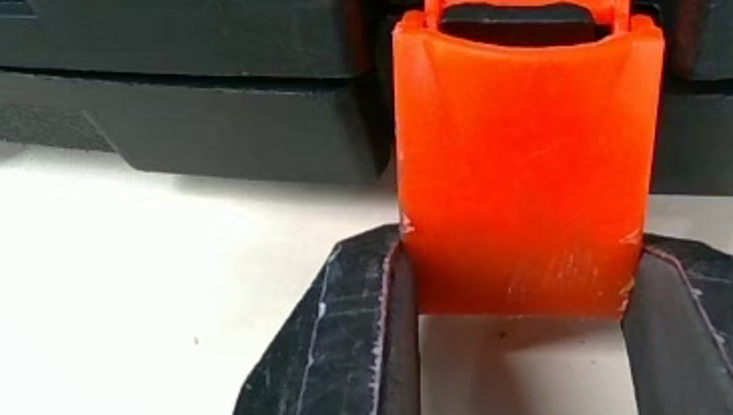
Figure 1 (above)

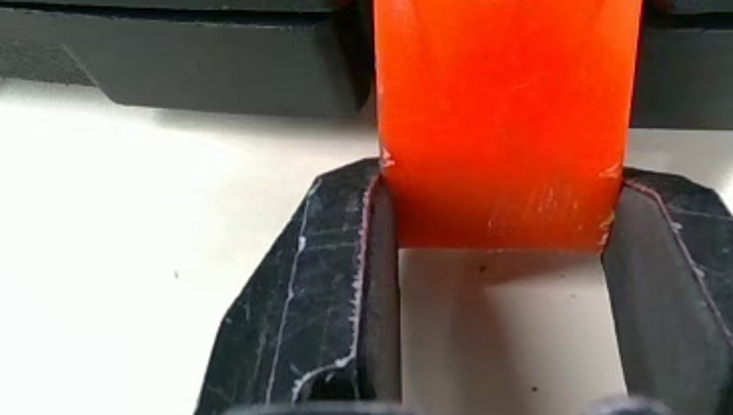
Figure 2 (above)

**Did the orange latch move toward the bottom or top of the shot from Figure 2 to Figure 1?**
Bottom

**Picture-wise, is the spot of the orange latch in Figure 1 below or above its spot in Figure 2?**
Below

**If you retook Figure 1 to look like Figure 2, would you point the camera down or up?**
Down

